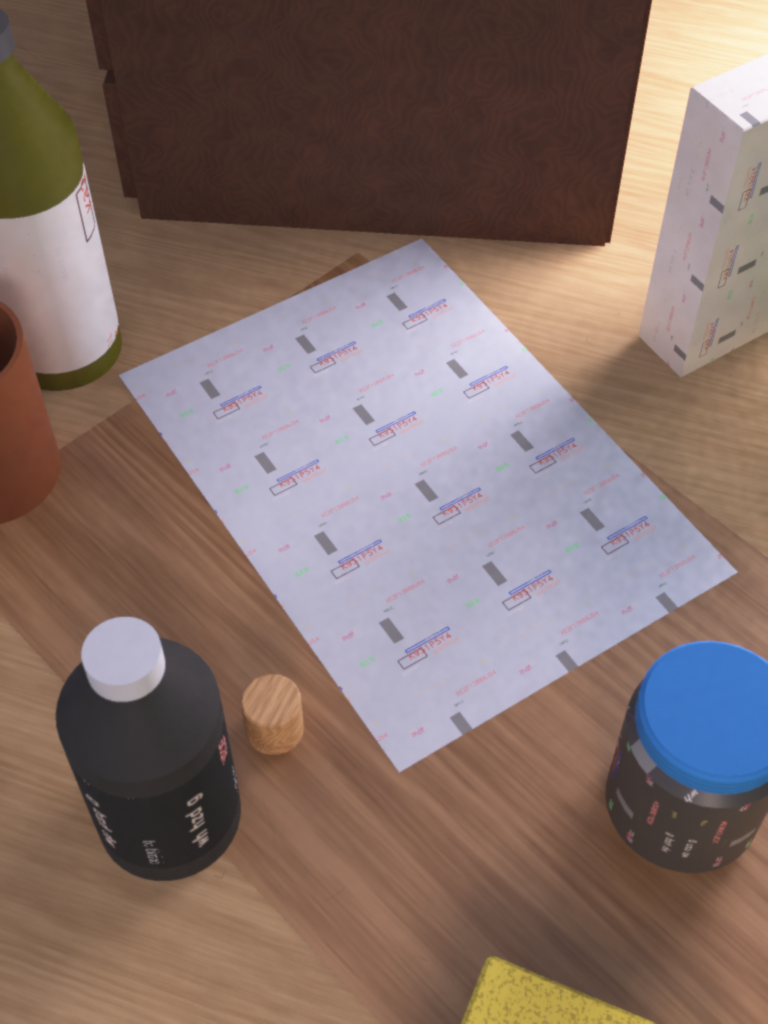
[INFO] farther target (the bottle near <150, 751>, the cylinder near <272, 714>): The cylinder
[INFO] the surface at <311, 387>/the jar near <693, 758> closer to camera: The jar near <693, 758>
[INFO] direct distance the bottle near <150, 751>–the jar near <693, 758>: 21.6 centimetres
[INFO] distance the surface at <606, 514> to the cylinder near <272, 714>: 22.0 centimetres
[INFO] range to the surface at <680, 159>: 72.2 centimetres
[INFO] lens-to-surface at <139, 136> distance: 84.0 centimetres
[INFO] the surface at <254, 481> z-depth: 77.0 centimetres
